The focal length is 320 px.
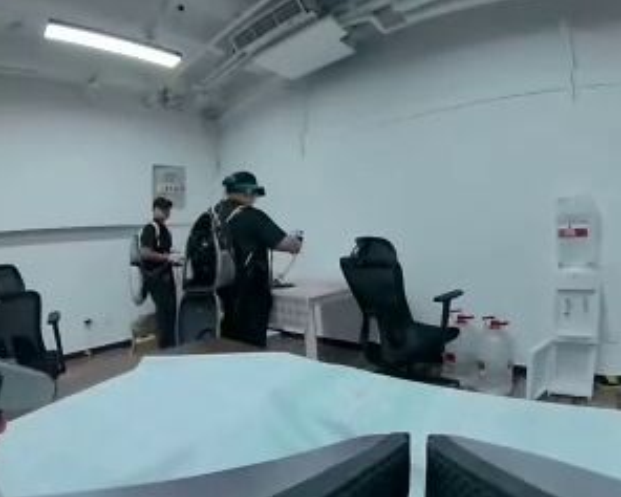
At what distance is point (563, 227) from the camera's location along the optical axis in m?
1.51

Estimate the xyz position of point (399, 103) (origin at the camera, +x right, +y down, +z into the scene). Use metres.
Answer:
(0.697, -1.259, 2.561)

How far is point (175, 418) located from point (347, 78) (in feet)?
10.42

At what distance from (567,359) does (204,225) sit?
238.1 centimetres

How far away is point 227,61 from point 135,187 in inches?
70.39

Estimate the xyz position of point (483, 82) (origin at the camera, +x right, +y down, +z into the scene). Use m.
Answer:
(1.207, -1.304, 2.030)

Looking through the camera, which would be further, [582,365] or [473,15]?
[473,15]

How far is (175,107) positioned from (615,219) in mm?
4811

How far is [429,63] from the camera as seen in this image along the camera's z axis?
236.4cm

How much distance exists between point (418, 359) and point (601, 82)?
7.315ft

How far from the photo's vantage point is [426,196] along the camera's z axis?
7.766 ft

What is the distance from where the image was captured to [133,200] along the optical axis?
3.87 m

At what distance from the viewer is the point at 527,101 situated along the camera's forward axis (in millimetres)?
1792

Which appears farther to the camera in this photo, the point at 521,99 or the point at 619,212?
the point at 521,99

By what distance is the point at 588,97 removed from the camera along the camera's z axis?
58.40 inches

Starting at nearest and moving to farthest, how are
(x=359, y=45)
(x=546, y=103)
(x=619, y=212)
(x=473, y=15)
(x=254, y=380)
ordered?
(x=254, y=380) → (x=619, y=212) → (x=546, y=103) → (x=473, y=15) → (x=359, y=45)

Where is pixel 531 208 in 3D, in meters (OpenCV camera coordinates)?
(1.453, -0.312, 1.780)

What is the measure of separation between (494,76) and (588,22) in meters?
0.83

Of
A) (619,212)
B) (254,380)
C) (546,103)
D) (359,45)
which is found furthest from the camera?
(359,45)

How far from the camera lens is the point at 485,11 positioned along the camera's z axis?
2.00 m

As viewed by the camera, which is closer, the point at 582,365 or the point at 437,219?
the point at 582,365

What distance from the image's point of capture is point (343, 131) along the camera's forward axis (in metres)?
3.01

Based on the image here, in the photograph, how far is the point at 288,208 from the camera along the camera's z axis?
3532mm
